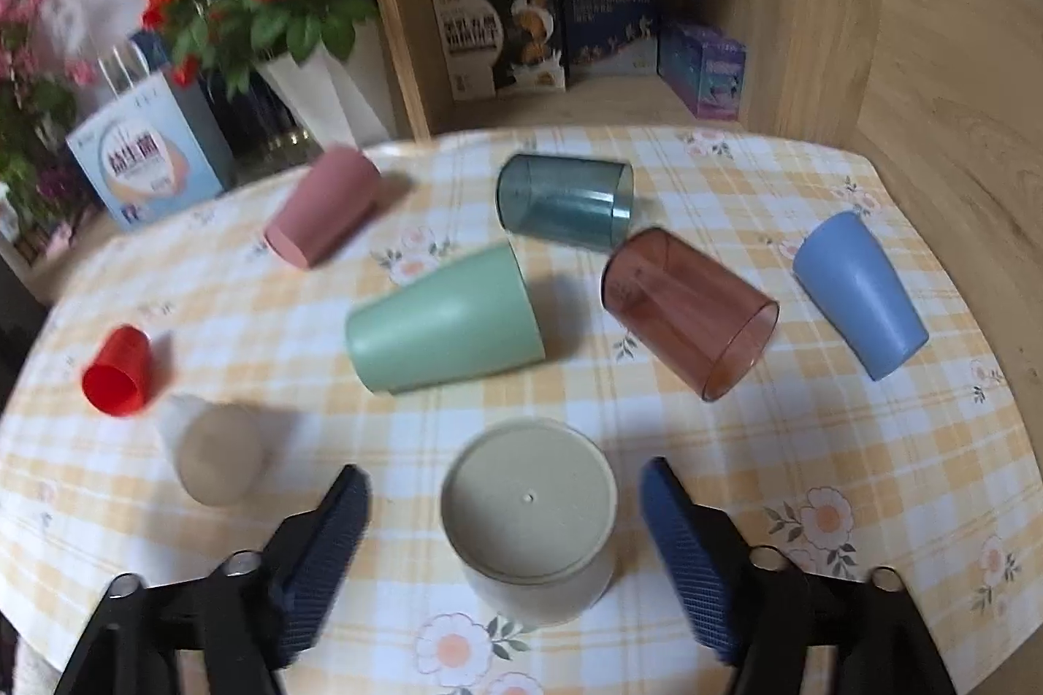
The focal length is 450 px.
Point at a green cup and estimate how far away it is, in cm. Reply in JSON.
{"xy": [461, 323], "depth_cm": 23.4}
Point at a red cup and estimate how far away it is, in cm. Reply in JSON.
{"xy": [116, 382], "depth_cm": 30.0}
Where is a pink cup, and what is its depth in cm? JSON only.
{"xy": [335, 195], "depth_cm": 34.9}
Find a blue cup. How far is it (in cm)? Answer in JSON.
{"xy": [843, 267], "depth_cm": 23.0}
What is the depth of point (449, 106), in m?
0.568
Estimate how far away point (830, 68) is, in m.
0.327
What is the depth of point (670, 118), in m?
0.509
